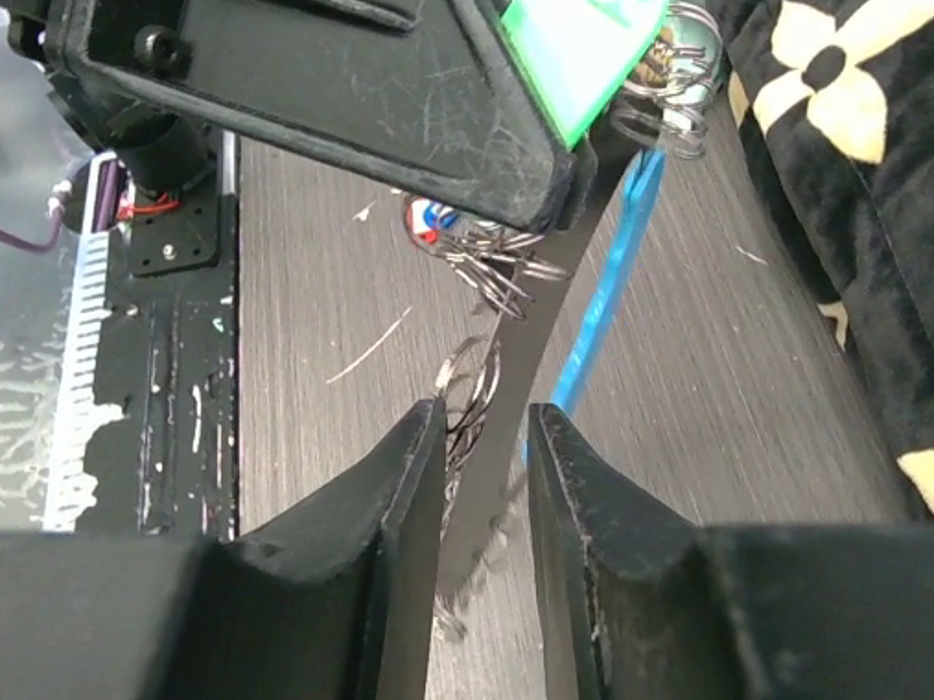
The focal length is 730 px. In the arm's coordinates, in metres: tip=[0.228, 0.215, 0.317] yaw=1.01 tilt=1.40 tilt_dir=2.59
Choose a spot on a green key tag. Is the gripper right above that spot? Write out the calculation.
Green key tag: at (586, 15)
Going straight down, the gripper lands at: (519, 630)
Offset right in the image ≈ 0.019 m
Offset up in the image ≈ 0.033 m
Image right, in the arm's axes = (cos(yaw), sin(yaw)) = (cos(1.01), sin(1.01)) = (0.532, 0.847)
Image up, in the arm's axes = (-sin(yaw), cos(yaw)) = (-0.847, 0.532)
Move = offset right × image right + offset up × image up = 0.019 × (0.532, 0.847) + 0.033 × (-0.847, 0.532) = (-0.018, 0.034) m
New position = tip + move = (0.228, 0.215) + (-0.018, 0.034) = (0.210, 0.249) m
Length of the move = √((-0.018)² + 0.034²) = 0.038 m
Lined up (within 0.02 m)? 0.038 ≥ 0.02, so no
